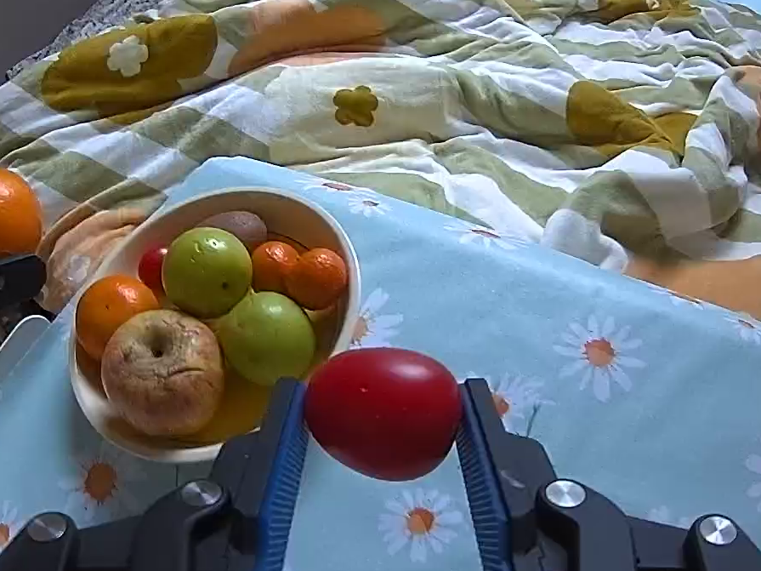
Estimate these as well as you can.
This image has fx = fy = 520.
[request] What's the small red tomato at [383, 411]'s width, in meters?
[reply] 0.03 meters
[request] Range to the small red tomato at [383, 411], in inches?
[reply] 4 inches
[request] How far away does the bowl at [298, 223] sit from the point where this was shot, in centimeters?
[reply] 35 centimeters
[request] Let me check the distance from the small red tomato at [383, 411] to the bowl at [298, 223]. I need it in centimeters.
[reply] 26 centimeters
